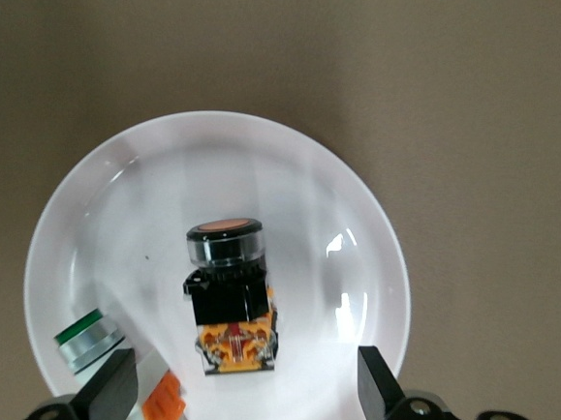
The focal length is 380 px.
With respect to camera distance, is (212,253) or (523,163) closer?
(212,253)

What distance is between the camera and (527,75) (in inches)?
7.06

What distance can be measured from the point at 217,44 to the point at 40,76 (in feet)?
0.304

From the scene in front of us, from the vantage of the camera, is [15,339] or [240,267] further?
[15,339]

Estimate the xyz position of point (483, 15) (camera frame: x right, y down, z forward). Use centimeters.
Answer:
(9.5, -9.1, 17.8)

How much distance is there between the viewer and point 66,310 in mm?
186

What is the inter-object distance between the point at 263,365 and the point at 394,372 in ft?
0.202

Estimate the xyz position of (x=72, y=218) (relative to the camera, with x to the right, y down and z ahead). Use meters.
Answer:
(-0.102, 0.004, 0.180)

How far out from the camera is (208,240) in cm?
15.2

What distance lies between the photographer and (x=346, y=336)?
18.7 cm

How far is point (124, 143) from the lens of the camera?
0.570ft

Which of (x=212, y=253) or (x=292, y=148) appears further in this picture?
(x=292, y=148)

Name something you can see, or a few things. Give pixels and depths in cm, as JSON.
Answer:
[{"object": "loose orange clip", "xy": [165, 409], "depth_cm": 17.3}, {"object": "green cap", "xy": [78, 327], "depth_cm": 16.8}]

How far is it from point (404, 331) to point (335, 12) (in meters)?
0.154

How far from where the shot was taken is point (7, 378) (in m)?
0.202

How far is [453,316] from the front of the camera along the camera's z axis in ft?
0.625

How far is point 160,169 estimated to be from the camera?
182 mm

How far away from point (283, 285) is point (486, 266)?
4.01 inches
